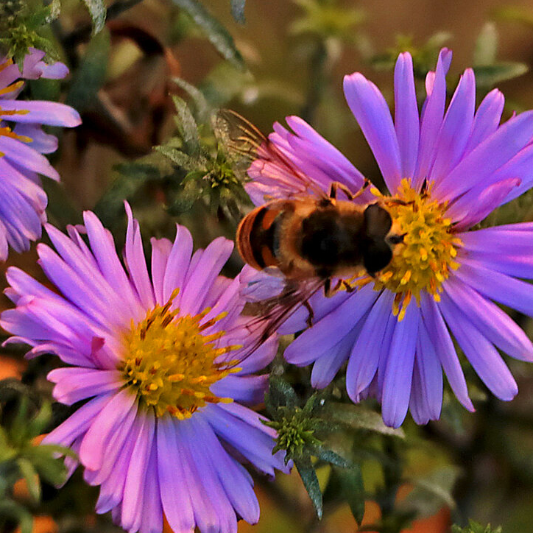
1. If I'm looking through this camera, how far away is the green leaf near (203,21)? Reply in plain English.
The camera is 3.9 inches from the green leaf near (203,21).
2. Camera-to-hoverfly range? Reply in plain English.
It's 3.5 inches away.
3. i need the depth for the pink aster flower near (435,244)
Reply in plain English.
3.6 inches, roughly.
